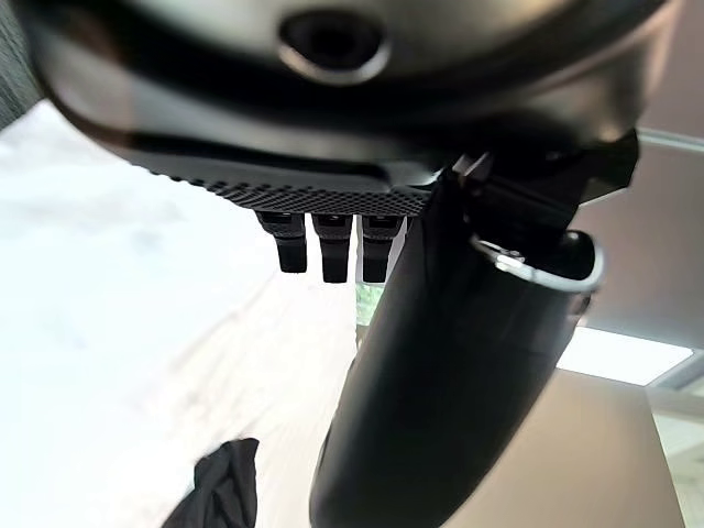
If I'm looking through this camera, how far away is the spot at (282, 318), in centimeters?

Around 57.0 centimeters.

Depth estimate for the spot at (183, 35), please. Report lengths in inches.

Around 1.6 inches.

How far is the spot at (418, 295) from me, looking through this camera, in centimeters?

Around 6.3 centimeters.

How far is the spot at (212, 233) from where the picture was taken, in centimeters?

Around 36.4 centimeters.

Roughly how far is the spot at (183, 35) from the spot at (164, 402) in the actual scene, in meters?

Around 0.341 meters.

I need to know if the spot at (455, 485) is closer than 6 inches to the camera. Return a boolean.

True

